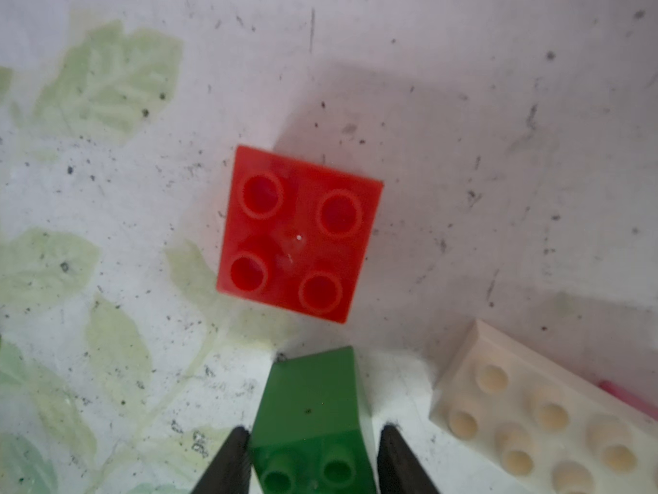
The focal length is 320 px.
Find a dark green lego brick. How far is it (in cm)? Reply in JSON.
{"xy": [314, 404], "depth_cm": 9.6}
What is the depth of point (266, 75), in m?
0.099
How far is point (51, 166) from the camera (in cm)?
11.1
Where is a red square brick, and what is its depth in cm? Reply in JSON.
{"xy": [299, 233], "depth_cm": 7.2}
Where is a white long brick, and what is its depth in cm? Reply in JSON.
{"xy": [571, 434], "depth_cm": 8.8}
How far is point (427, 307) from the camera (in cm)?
11.4
